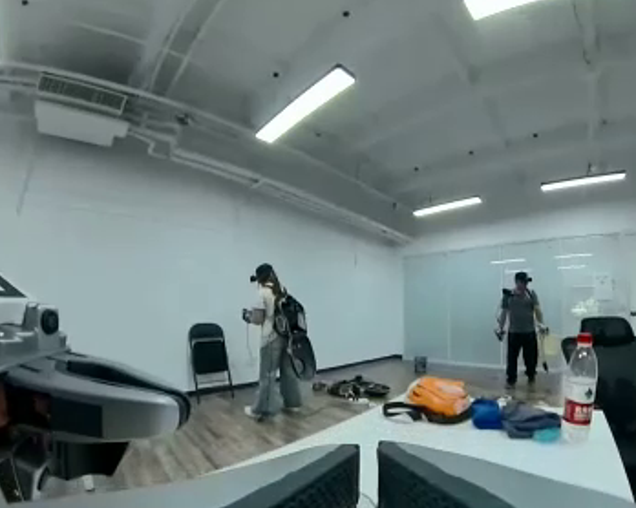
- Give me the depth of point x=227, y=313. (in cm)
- approximately 375.1 cm
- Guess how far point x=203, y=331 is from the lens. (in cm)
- approximately 345.2 cm
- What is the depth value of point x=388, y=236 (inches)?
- approximately 239.1 in
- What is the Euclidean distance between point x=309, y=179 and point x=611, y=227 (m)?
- approximately 5.202 m
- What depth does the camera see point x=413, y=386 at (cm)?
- approximately 64.6 cm
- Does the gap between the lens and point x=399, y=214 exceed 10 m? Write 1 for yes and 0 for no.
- 0
